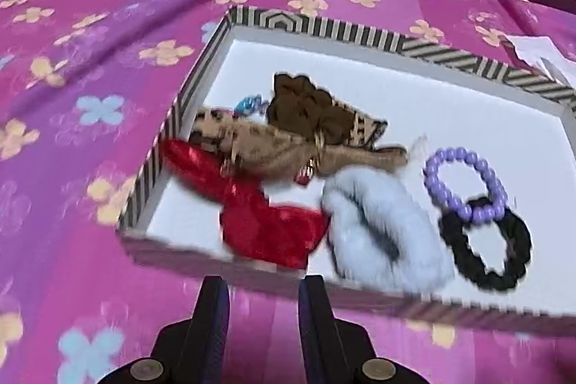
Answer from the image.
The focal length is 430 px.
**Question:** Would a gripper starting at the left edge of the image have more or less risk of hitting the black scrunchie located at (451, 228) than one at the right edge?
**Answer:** less

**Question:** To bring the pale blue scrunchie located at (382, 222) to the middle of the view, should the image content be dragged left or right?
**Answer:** left

